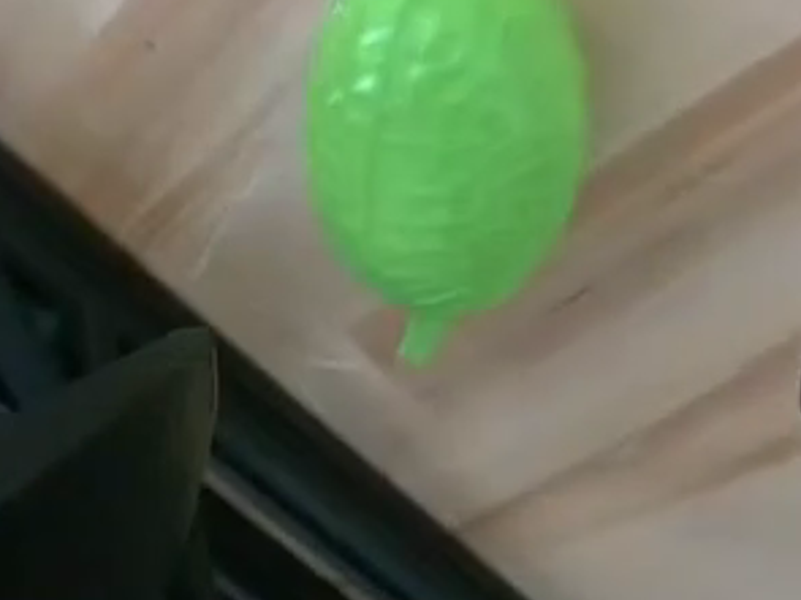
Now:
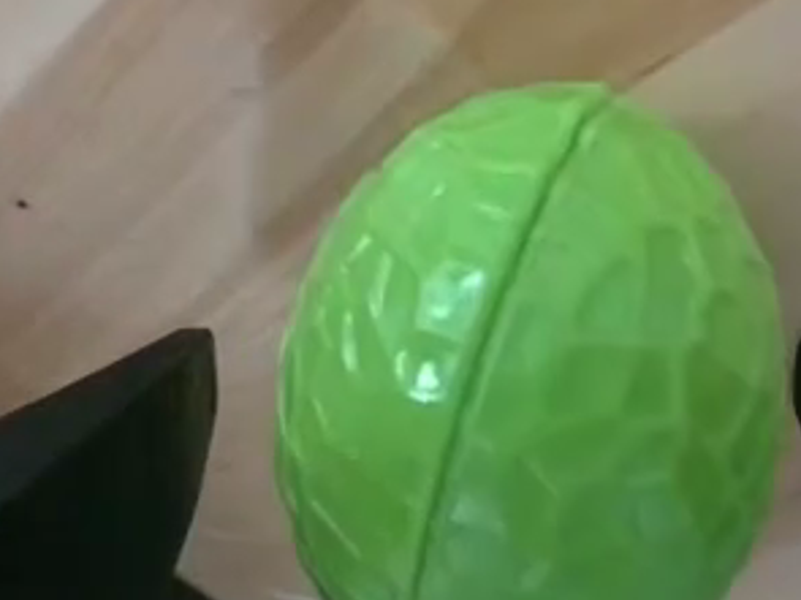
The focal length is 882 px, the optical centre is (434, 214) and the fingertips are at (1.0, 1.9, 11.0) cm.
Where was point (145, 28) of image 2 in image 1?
out of view
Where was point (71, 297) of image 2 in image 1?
[175, 114]
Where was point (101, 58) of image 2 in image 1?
out of view
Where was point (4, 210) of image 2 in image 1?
[138, 50]
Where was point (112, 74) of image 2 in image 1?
out of view
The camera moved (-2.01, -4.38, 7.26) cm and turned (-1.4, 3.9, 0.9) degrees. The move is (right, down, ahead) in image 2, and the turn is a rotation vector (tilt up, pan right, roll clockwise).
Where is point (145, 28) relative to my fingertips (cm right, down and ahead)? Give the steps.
In image 1: out of view, so can't triangulate
Estimated depth ≈ 11.7 cm
Right of the camera = (x - centre x) × depth / focal length = (145 - 434) × 11.7 / 882 = -3.8 cm
Down from the camera = (y - centre y) × depth / focal length = (28 - 214) × 11.7 / 882 = -2.5 cm
From the fingertips = (right, down, depth) - fingertips = (-3.8, -2.5, 11.7) - (1.0, 1.9, 11.0) = (-4.8, -4.4, 0.7) cm
If I closed now, would that point be between the fingertips? no
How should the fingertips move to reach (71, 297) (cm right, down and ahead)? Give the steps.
In image 1: (175, 114)
Lens distortion: small
With the camera's turn undone = (175, 114) rotated by (1.4, -3.9, -0.9) degrees = (106, 94)
Parallax in y = 94 - 297 = -203 px
Pixels from centre = 94 - 214 = -120 px
Depth = (focal length × move down - pixels from centre × move ahead) / parallax = (882 × (-4.38) - (-120) × 7.26) / (-203) = (-3863.16 - (-871.2)) / (-203) = -2991.96 / (-203) = 14.7 cm
Right of the camera = (x - centre x) × depth / focal length = (71 - 434) × 14.7 / 882 = -6.0 cm
Down from the camera = (y - centre y) × depth / focal length = (297 - 214) × 14.7 / 882 = 1.4 cm
From the fingertips = (right, down, depth) - fingertips = (-6.0, 1.4, 14.7) - (1.0, 1.9, 11.0) = (-7.0, -0.5, 3.7) cm
If I closed now, would that point be between the fingertips? no
